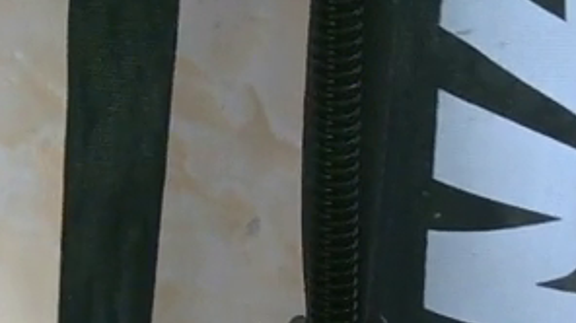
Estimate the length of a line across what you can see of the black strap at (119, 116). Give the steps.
Real span ~ 2.7 cm
Edges: (68, 115), (169, 118)
Span in pixels = sqrt((169 - 68)**2 + (118 - 115)**2) = 101 px
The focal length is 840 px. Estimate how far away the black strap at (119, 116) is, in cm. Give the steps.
Distance = focal length * real span / span in pixels = 840 * 2.7 / 101 = 22.5 cm
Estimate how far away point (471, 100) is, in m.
0.145
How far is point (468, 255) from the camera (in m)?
0.152
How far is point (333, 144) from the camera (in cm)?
10.7
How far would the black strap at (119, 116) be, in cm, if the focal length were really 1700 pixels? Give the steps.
Distance = focal length * real span / span in pixels = 1700 * 2.7 / 101 = 45.4 cm
